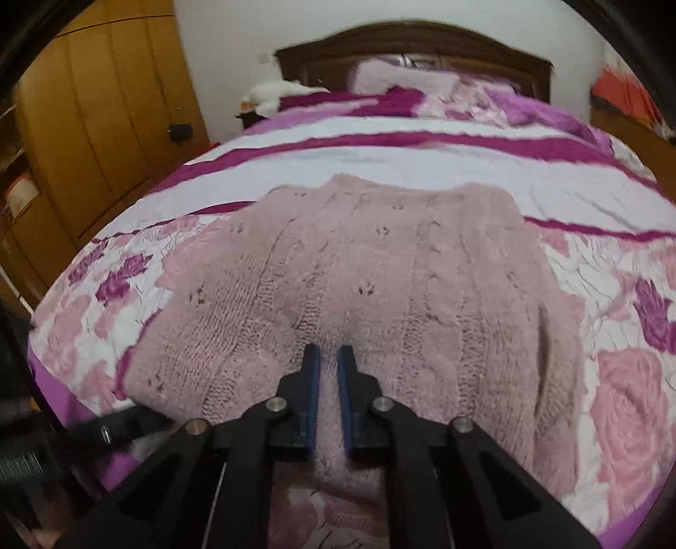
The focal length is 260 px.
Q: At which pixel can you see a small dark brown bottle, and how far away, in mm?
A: I don't see any small dark brown bottle in this image.
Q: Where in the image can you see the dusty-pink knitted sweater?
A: [372, 270]
